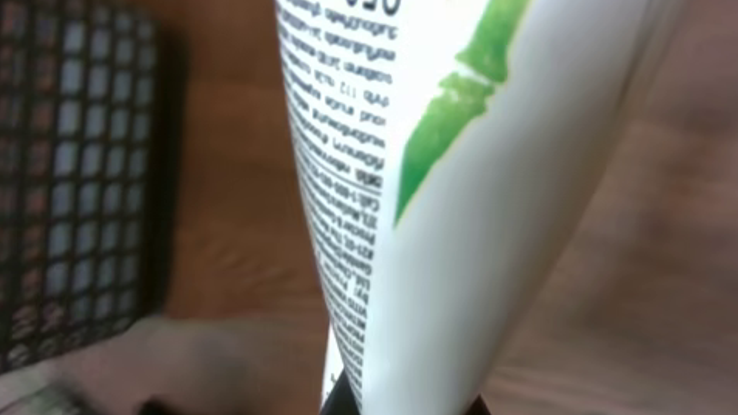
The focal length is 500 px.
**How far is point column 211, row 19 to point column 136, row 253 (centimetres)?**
It's about 25.8 cm.

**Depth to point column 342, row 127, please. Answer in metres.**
Roughly 0.060 m from the viewpoint.

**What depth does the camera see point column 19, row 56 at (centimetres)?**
I'd estimate 42.5 cm.

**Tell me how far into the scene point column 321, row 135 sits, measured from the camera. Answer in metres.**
It's about 0.063 m away.

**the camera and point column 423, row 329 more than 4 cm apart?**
Yes.

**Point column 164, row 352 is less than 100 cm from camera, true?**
Yes.

